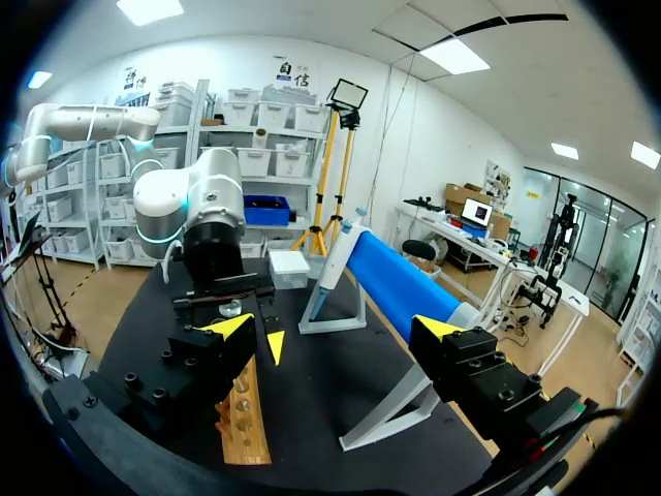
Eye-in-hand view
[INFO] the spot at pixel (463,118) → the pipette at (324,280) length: 3.76 meters
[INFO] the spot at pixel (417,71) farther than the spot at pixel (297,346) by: 1.64 meters
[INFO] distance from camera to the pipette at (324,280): 0.36 meters
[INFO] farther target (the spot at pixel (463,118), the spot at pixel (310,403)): the spot at pixel (463,118)
